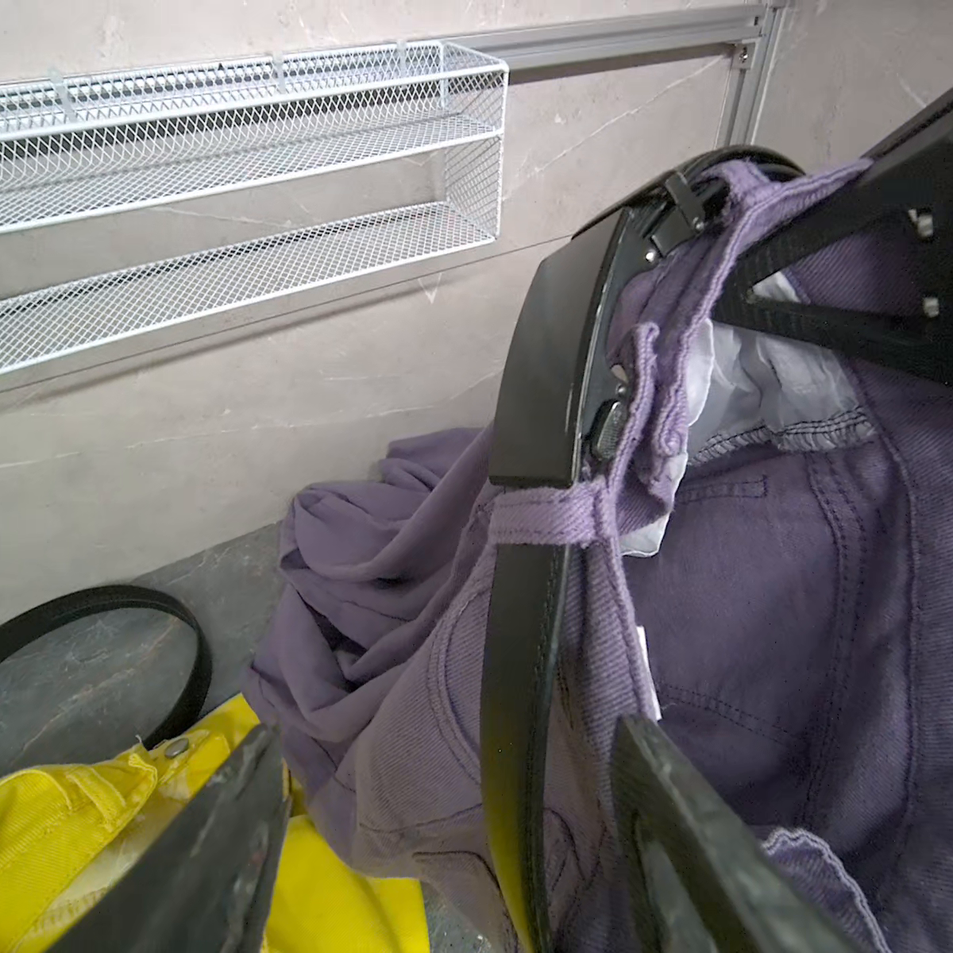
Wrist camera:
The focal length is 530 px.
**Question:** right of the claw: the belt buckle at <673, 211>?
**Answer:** yes

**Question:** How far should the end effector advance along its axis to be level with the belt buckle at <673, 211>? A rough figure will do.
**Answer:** 3 in

